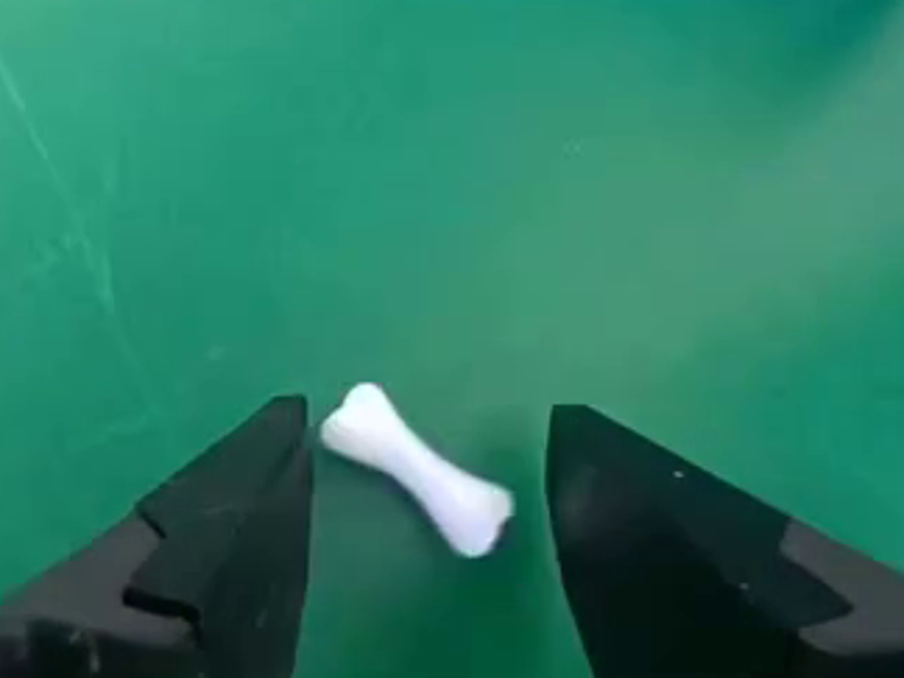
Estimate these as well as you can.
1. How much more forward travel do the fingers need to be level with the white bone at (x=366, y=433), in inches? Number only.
0.3
